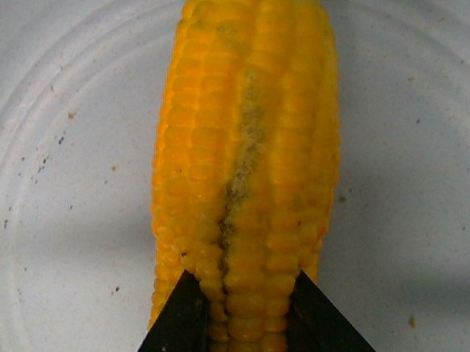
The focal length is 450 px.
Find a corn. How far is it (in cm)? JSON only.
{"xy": [247, 152], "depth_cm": 8.5}
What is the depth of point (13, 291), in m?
0.151
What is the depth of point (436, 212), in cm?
11.9
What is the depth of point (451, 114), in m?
0.116
